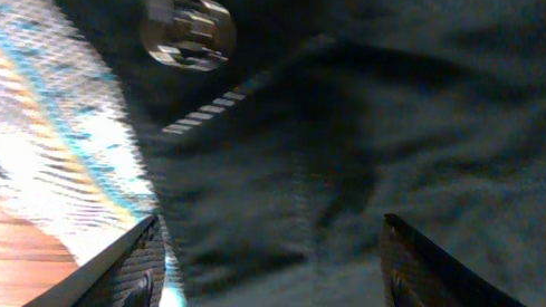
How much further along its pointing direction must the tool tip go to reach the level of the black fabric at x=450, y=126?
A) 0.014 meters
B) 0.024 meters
B
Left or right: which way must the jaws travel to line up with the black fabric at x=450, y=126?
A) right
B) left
A
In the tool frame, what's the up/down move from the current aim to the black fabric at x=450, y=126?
0.019 meters up
